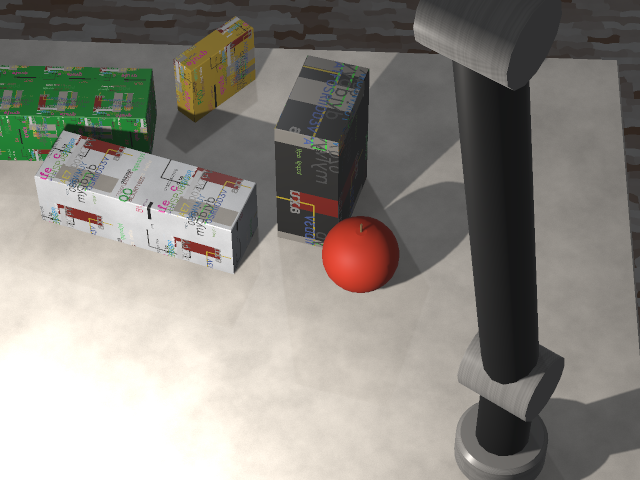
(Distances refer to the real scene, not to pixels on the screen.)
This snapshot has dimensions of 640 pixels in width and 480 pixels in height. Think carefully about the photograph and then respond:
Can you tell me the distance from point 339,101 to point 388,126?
20.6 cm

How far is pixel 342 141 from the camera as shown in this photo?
1686 millimetres

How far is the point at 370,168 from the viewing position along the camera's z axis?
6.115 ft

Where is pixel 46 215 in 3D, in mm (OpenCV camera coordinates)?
(-277, -25, 1811)

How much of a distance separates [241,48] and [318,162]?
0.247 metres

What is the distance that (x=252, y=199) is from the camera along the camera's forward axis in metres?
1.765

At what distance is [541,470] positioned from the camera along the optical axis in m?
1.623

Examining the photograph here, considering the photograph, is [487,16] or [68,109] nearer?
[487,16]

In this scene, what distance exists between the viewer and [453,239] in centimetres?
180.2

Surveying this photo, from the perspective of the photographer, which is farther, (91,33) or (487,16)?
(91,33)

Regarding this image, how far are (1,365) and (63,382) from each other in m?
0.064

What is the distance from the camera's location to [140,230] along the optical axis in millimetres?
1773

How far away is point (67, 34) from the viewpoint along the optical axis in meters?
3.056

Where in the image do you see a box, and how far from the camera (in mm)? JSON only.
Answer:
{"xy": [321, 149], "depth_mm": 1683}

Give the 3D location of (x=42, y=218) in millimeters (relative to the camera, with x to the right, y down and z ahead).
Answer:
(-282, -22, 1817)

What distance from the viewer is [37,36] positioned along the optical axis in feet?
10.017

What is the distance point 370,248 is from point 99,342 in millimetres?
276

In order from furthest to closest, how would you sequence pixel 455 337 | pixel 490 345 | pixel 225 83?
pixel 225 83 → pixel 455 337 → pixel 490 345
